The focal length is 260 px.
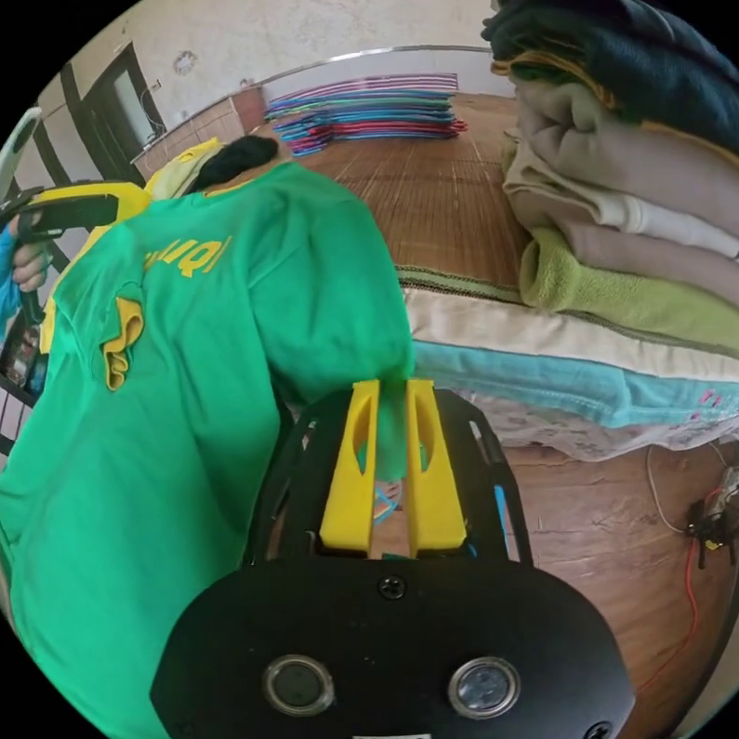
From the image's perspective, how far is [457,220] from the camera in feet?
0.733

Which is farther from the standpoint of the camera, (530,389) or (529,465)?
(529,465)

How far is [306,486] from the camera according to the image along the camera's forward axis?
70mm

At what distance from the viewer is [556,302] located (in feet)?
0.467

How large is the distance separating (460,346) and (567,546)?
0.759 m

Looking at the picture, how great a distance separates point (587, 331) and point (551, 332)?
3.5 cm

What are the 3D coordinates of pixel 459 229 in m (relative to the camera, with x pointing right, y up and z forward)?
(0.082, 0.134, 0.216)

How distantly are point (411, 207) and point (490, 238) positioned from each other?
91 mm

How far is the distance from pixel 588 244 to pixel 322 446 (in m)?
0.192

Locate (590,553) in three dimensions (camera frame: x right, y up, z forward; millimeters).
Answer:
(622, -520, 443)

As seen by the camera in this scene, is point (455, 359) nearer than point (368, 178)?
Yes

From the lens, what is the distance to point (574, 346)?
15.4 centimetres

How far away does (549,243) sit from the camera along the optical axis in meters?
0.137

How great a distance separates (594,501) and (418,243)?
0.834 meters

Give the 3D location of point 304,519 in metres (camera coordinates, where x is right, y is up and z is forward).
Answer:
(-0.018, -0.040, 0.062)

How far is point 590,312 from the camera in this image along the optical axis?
0.156 meters

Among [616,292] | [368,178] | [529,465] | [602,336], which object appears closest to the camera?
[616,292]

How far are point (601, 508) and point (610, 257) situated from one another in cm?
80.0

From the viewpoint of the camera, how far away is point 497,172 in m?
0.284

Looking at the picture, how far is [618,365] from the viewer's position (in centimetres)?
14.6

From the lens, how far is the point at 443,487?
0.223 feet

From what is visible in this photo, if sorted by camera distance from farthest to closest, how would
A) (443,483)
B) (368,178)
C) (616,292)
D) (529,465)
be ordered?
(529,465) → (368,178) → (616,292) → (443,483)

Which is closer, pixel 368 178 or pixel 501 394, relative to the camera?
pixel 501 394
